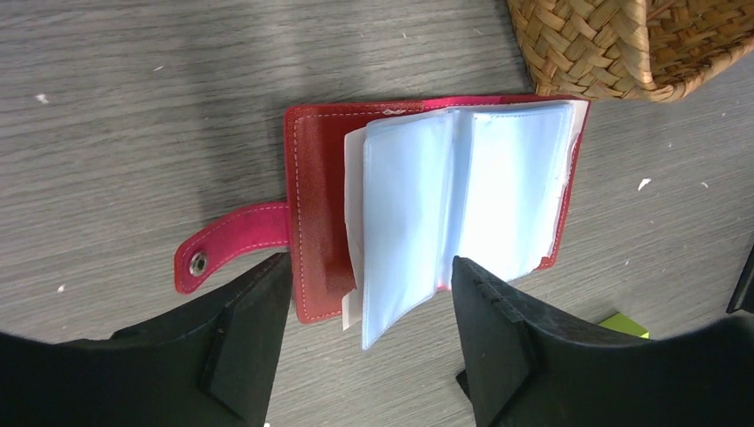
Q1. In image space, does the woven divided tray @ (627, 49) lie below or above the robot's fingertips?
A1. above

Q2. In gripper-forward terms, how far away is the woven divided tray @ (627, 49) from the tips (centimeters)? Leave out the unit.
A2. 4.2

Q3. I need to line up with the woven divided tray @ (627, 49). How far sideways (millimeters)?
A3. 88 to the right

